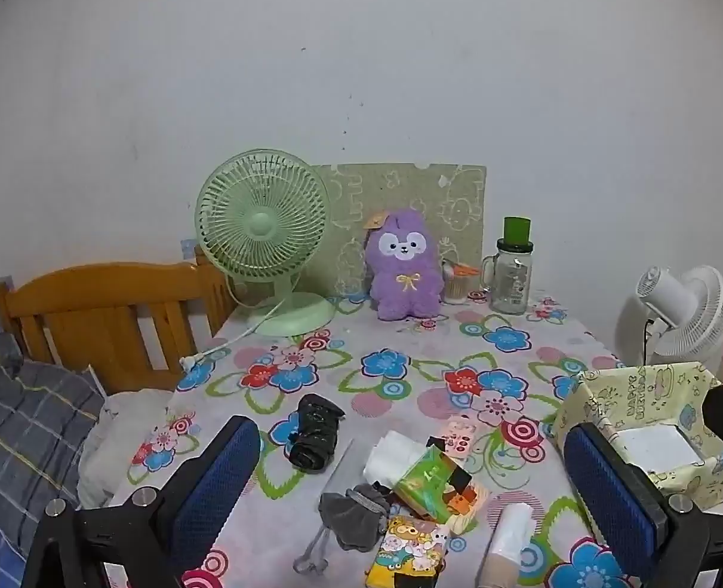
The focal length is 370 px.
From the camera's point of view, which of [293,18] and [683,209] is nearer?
[293,18]

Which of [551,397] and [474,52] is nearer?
[551,397]

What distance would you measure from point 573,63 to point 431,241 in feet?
1.803

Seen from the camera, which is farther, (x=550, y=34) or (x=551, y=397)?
(x=550, y=34)

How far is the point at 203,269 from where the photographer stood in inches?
29.39

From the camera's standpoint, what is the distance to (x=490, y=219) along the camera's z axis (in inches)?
29.80

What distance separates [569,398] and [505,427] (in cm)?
9.8

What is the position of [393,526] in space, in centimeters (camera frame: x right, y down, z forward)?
(2.1, 19.1, 26.0)

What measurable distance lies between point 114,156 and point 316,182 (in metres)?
0.569

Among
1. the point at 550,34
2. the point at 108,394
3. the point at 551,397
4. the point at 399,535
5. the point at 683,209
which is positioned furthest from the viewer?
the point at 108,394

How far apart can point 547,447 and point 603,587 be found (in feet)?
0.610

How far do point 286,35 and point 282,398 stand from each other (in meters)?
0.690

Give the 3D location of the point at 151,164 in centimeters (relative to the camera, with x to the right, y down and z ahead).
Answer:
(-48.4, -29.5, 70.3)

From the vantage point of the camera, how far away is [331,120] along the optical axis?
68.7 cm

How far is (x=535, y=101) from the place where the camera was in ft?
2.149

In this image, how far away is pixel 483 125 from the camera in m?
0.684

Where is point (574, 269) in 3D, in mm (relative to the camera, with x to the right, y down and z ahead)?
(517, -65, 790)

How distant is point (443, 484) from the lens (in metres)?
0.276

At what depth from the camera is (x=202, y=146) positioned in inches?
27.41

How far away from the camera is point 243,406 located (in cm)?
45.9

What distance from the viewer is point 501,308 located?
685mm

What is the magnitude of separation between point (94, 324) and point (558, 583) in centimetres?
107.5

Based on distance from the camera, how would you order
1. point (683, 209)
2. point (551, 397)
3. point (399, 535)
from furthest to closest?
point (683, 209), point (551, 397), point (399, 535)
